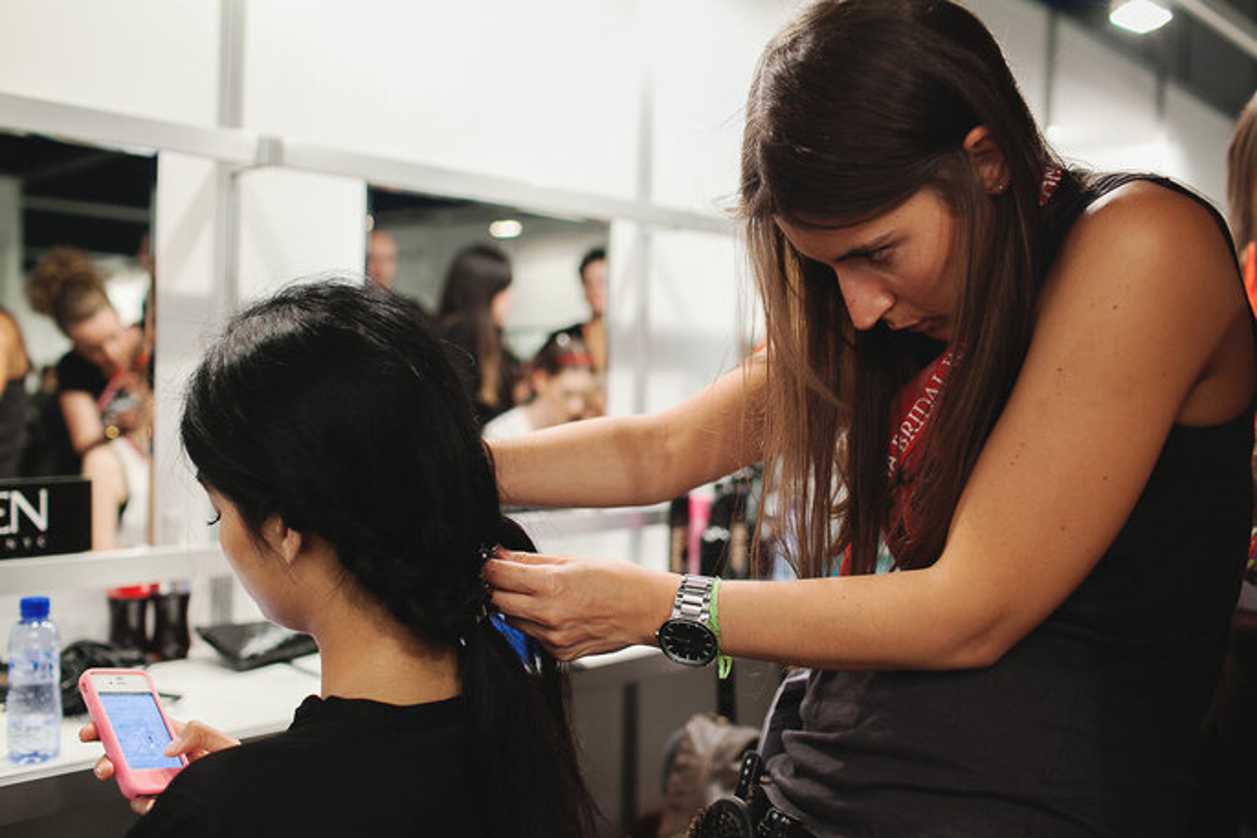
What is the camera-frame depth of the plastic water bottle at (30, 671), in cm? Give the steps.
Opposite edges: (33, 596), (33, 764)
True size across the line of sight: about 25.4 cm
Size in the image = 764 - 596 = 168 px
Focal length: about 1060 px
Depth = focal length * true size / size in the image = 1060 * 25.4 / 168 = 160.3 cm
